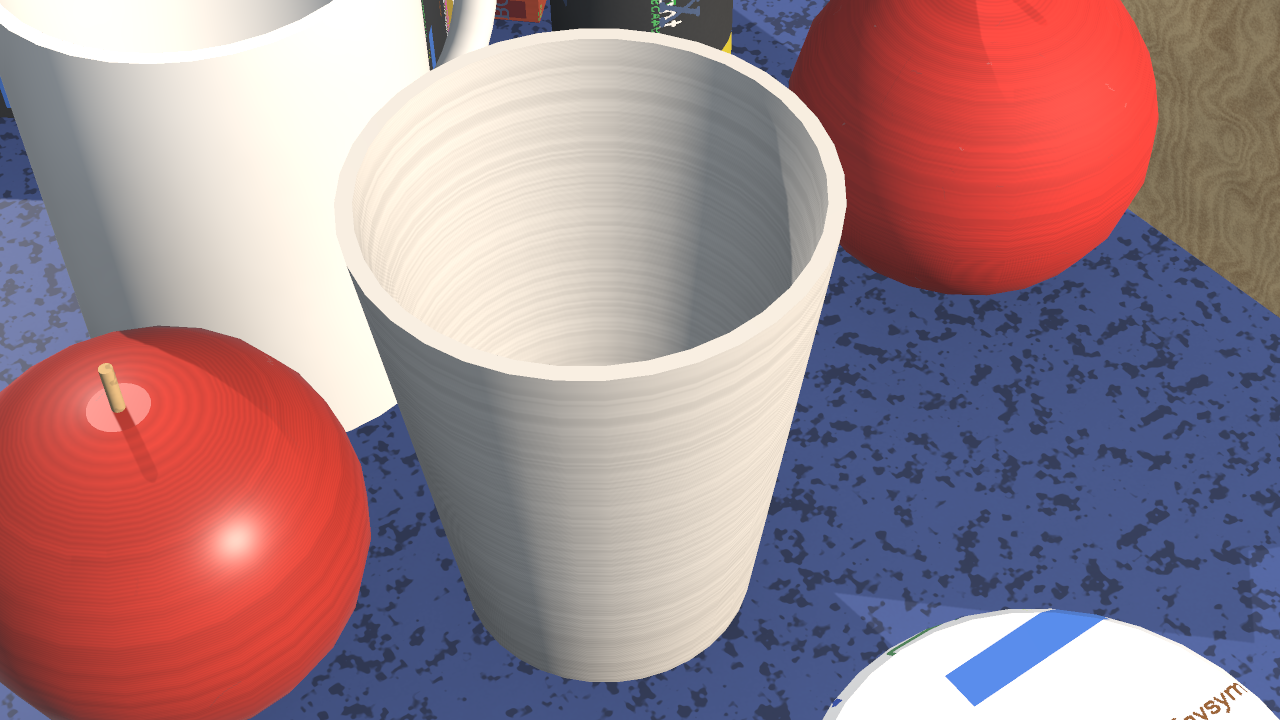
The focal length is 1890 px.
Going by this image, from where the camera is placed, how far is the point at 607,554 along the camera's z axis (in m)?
0.331

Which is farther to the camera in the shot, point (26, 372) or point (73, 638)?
point (26, 372)

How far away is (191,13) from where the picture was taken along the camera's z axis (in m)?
0.423

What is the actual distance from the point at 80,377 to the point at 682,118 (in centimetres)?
11.8

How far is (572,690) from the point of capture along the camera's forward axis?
373mm

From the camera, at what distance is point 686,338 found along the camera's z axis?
382 mm

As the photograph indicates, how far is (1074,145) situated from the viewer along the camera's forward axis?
39.1 centimetres

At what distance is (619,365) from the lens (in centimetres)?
28.9

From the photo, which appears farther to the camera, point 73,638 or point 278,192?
point 278,192

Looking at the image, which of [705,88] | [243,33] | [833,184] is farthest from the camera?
[243,33]

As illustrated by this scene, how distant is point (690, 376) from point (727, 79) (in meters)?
0.071

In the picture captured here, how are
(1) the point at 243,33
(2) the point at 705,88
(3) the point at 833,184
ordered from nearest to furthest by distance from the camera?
(3) the point at 833,184 < (2) the point at 705,88 < (1) the point at 243,33

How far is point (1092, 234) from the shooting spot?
0.408 meters

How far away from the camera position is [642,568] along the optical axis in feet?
1.106

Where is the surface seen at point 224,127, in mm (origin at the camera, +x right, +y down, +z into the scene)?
(-76, -43, 346)

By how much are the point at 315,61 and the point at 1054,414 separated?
0.592 feet

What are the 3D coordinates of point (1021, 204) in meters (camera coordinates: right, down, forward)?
(0.080, -0.032, 0.394)

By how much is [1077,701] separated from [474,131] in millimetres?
154

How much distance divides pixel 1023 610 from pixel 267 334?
0.597 ft

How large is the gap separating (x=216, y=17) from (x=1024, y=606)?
220 mm

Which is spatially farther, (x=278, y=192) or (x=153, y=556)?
(x=278, y=192)

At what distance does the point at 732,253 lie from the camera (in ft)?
1.180

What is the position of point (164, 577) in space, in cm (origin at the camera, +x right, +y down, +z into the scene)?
(-8.0, 3.7, 31.8)
